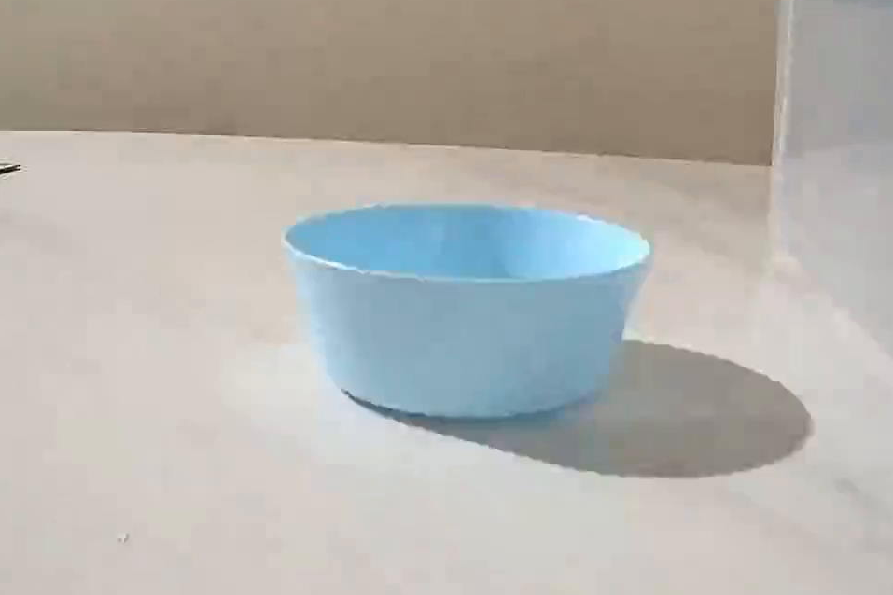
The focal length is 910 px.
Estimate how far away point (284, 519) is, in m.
0.214
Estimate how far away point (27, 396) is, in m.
0.277
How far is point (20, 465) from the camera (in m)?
0.234
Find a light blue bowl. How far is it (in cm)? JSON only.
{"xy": [442, 311], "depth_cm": 24.6}
